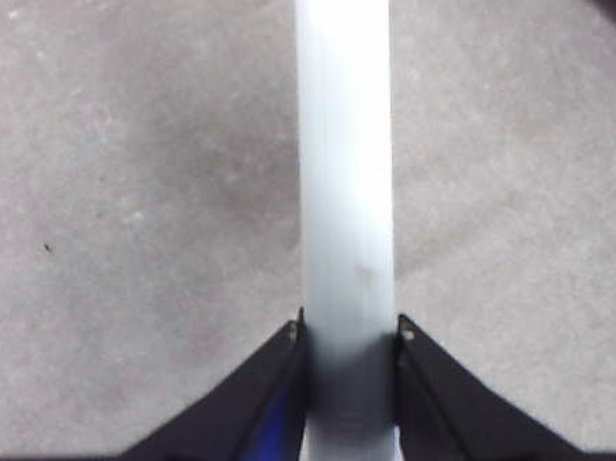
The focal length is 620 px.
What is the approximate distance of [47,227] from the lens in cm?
32.0

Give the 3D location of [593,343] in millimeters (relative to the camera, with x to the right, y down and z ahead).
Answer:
(140, 55, 299)

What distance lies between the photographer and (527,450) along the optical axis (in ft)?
0.257

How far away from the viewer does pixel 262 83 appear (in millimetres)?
338

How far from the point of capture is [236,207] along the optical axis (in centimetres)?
32.0

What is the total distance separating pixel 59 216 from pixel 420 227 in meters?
0.181

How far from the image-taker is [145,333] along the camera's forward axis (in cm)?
30.4

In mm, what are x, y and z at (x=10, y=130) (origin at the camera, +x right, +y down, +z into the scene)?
(-154, -52, 334)

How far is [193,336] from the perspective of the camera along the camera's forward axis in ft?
0.994

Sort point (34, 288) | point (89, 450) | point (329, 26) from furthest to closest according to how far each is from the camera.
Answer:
point (34, 288) → point (89, 450) → point (329, 26)

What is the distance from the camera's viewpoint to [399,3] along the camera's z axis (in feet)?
1.153

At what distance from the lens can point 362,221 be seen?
0.116 metres

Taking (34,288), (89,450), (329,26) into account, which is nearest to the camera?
(329,26)

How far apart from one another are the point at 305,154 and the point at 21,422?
0.240m

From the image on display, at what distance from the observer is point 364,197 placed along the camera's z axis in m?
0.116

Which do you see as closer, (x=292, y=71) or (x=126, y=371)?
(x=126, y=371)

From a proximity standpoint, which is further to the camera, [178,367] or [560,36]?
[560,36]

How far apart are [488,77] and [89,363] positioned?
25.3cm

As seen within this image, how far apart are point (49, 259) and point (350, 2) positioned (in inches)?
9.78

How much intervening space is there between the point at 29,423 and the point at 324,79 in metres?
0.248

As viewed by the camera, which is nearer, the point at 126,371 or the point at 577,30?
the point at 126,371

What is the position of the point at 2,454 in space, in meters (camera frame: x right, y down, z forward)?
(-0.135, 0.100, 0.290)

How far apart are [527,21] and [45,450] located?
0.333 m
